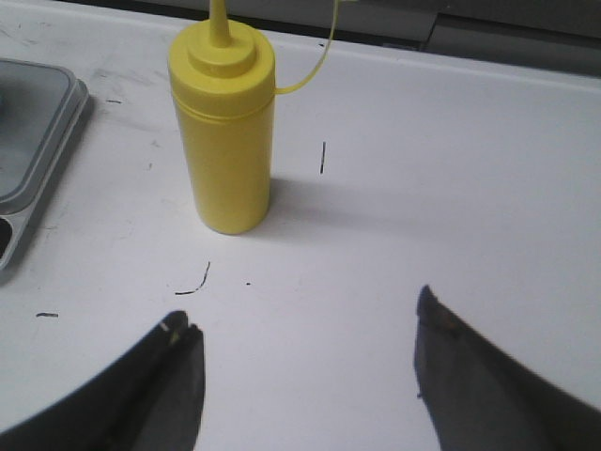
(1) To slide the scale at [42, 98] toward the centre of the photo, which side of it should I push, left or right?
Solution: left
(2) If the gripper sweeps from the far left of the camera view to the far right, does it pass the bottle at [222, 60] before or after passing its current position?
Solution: before
